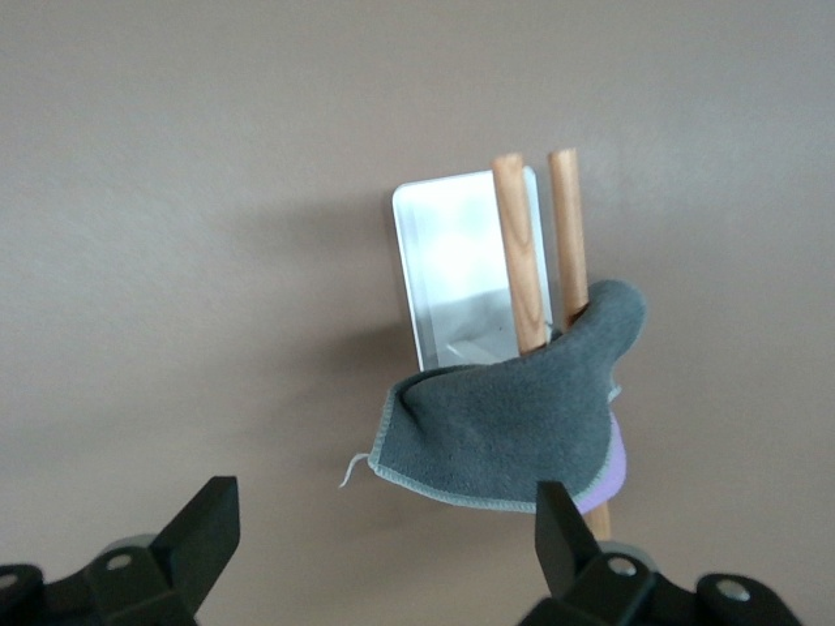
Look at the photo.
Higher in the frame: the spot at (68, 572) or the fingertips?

the fingertips

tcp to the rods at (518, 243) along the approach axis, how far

3.4 inches

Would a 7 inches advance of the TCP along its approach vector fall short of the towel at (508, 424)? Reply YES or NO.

NO

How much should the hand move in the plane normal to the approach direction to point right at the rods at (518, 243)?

right by 2.2 inches and up by 3.6 inches

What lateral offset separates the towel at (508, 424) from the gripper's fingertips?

right by 2.2 inches

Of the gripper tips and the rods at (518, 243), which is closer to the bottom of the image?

the gripper tips

